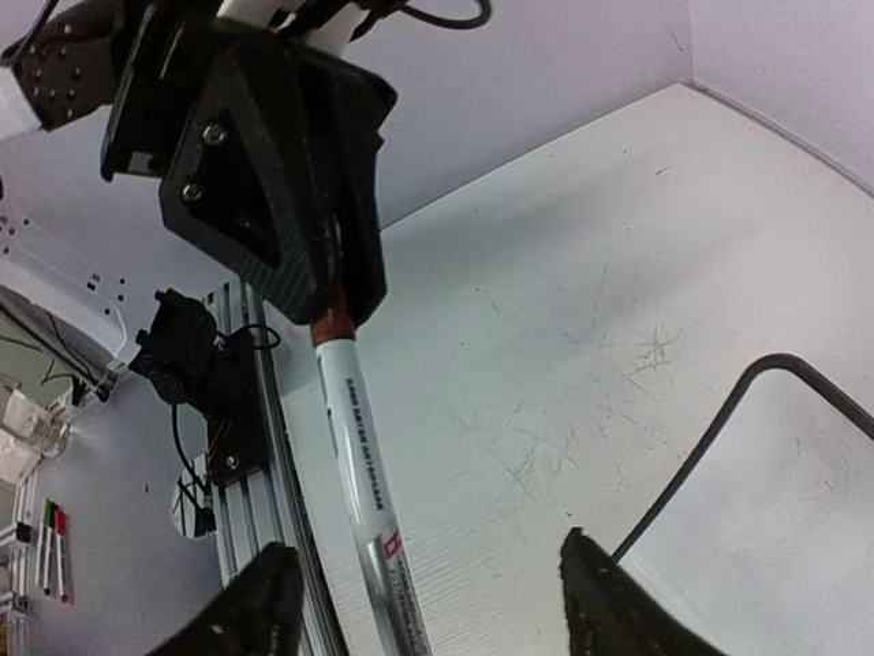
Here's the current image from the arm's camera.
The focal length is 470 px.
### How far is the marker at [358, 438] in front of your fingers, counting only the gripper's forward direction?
Around 1.7 cm to go.

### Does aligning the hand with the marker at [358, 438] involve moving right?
No

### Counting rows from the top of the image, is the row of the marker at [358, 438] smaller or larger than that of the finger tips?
The row number is smaller for the marker at [358, 438].

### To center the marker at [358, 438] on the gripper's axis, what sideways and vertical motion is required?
You'd move 1.7 cm to the left and 2.2 cm up.

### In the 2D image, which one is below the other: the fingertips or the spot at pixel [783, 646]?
In the 2D image, the spot at pixel [783, 646] is below the fingertips.

